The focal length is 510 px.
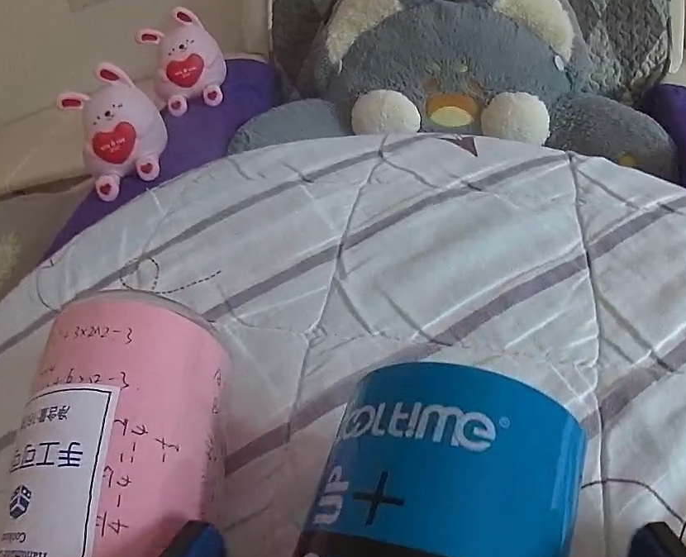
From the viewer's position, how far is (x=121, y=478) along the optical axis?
11.1 cm

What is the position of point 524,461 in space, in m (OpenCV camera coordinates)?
(0.036, 0.036, 0.094)

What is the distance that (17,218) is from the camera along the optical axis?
87.4 centimetres

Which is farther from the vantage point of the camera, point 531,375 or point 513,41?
point 513,41

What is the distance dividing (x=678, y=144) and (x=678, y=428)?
22.21 inches

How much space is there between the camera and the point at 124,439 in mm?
117

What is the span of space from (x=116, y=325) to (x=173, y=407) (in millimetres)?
29

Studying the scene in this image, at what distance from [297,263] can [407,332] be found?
6.3cm

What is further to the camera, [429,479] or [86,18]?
[86,18]

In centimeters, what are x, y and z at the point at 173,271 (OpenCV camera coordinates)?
(-8.2, -0.6, 23.9)

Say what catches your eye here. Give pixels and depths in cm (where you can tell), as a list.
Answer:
- pink-filled glass jar (103, 474)
- grey plush cat (459, 61): 65.3 cm

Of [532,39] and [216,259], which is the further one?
[532,39]

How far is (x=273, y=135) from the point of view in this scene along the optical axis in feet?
2.276

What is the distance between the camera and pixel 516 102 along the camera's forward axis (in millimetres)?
633

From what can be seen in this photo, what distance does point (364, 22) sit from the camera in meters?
0.704

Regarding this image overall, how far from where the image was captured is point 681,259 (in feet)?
0.640

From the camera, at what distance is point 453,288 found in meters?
0.202

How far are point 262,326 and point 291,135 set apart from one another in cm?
53.5
